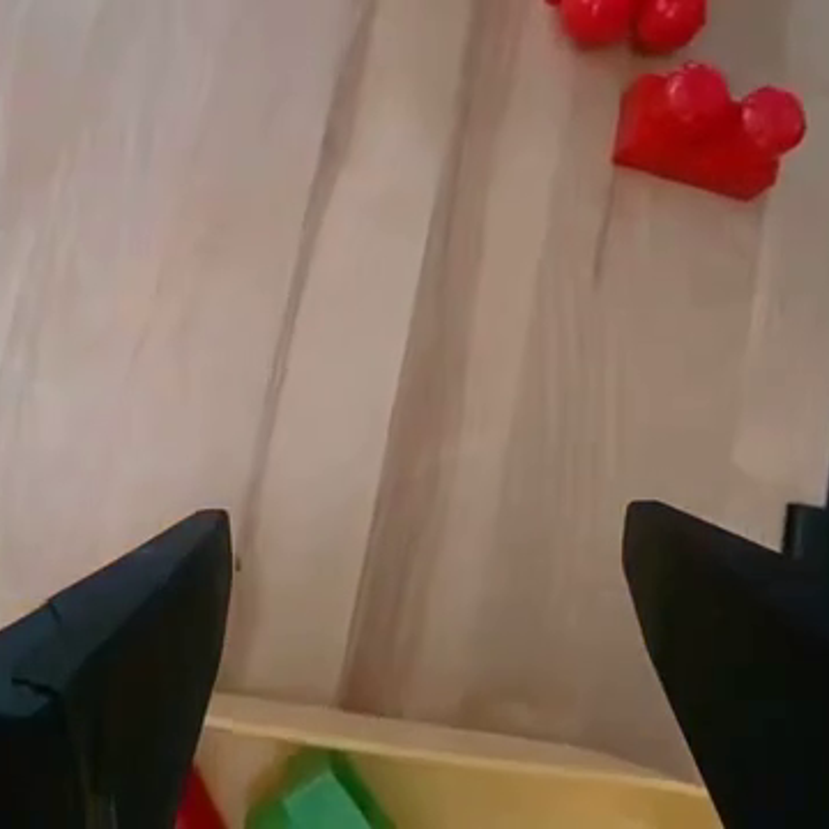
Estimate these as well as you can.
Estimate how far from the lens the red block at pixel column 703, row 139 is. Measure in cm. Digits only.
28.5
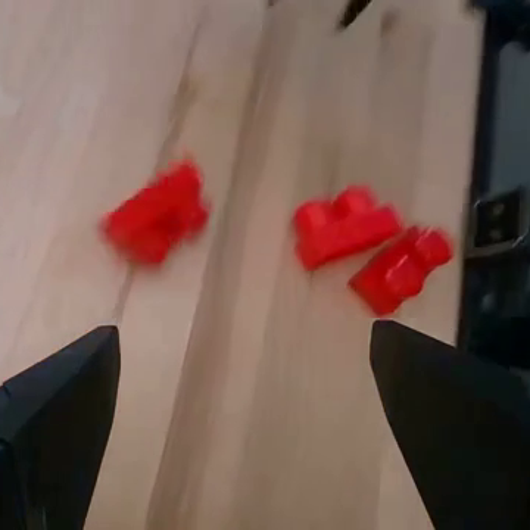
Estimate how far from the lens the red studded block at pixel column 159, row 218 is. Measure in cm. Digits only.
27.6
